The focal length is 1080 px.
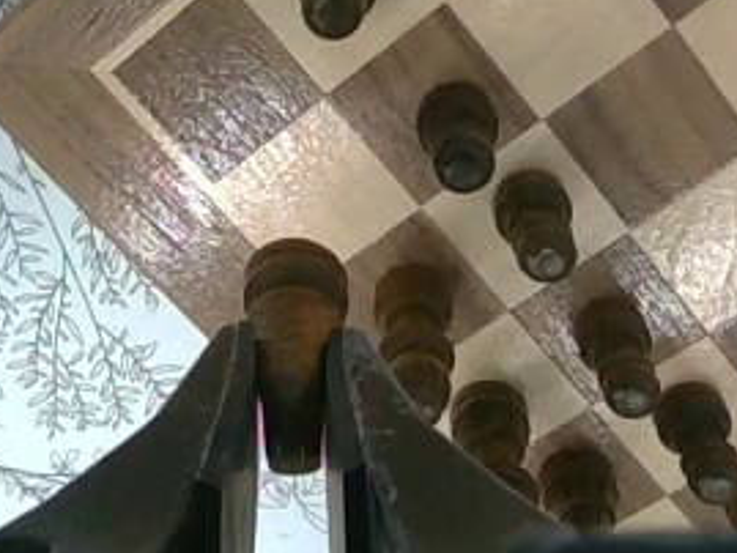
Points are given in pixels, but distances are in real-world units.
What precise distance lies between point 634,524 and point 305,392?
0.141 metres

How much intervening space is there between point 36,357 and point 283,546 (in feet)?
0.276

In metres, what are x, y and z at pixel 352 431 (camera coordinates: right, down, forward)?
(-0.002, 0.015, 0.106)

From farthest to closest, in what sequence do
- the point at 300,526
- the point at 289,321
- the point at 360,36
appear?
the point at 300,526 → the point at 360,36 → the point at 289,321

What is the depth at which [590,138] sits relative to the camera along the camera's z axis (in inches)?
8.42

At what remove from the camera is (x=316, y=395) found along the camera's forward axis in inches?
5.65

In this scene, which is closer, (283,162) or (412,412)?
(412,412)

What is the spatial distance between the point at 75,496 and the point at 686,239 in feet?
0.539

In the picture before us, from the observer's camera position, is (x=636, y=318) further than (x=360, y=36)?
Yes

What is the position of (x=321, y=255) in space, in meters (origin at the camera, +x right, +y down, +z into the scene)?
(-0.007, -0.003, 0.166)

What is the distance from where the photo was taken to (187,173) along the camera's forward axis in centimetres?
21.9

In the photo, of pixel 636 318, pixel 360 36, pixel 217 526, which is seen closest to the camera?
pixel 217 526

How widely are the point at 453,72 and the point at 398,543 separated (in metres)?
0.144

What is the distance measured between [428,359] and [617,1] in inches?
2.98

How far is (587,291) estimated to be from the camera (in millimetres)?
230

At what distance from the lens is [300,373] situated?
0.143 metres

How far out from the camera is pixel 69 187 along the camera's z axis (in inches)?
8.69

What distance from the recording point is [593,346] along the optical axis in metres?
0.225

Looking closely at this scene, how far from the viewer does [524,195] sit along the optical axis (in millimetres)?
212

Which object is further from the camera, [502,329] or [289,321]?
[502,329]

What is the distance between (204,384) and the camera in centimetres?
11.9

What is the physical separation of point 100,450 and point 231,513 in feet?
0.620

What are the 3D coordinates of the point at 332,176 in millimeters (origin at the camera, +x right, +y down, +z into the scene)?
(-7, -20, 219)
